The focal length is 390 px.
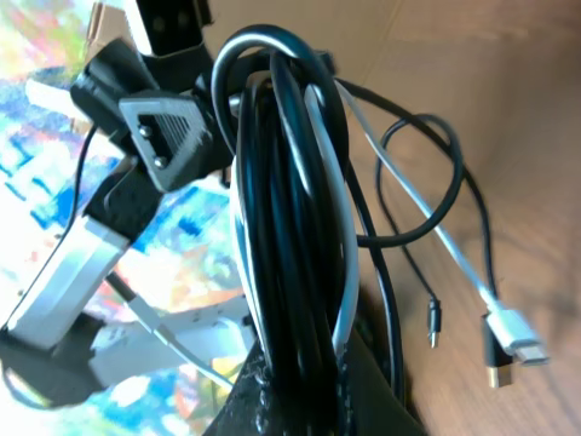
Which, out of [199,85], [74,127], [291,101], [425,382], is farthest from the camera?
[74,127]

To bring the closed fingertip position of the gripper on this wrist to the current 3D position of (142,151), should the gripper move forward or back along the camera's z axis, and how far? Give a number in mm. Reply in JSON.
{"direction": "forward", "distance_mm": 160}

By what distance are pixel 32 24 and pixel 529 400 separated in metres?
1.06

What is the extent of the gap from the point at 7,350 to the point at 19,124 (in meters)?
0.71

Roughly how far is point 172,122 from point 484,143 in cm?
35.6

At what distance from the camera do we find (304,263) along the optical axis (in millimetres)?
72

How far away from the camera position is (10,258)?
3.428 feet

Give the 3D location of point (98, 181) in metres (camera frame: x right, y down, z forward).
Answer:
(-0.480, -0.092, 0.980)

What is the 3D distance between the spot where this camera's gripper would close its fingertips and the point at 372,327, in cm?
45.1

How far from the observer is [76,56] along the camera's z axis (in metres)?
0.86

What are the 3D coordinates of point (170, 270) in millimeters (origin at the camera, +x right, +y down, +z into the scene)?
(-342, 150, 1117)

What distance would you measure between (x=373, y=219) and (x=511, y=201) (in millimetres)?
284

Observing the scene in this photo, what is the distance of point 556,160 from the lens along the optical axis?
0.34 m

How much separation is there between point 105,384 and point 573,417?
0.44 m

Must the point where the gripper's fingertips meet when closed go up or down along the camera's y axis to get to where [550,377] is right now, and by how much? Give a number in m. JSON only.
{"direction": "down", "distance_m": 0.082}

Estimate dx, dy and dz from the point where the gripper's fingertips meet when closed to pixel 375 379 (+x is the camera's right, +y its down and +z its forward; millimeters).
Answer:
(14, -7, -29)

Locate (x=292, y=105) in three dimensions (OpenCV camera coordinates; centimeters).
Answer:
(0.0, -2.1, 7.4)

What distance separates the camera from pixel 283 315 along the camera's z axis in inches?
2.83

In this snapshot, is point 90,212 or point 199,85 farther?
point 90,212

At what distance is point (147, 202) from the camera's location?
0.35 m

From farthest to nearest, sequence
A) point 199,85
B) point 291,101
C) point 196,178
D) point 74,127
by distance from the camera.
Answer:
point 74,127 → point 199,85 → point 196,178 → point 291,101

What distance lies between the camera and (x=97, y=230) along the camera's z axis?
0.36 m

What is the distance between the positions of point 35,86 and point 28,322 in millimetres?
697

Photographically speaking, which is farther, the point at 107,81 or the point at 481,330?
the point at 481,330

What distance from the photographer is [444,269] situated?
0.44 m

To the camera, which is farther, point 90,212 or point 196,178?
point 90,212

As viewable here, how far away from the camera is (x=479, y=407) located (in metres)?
0.33
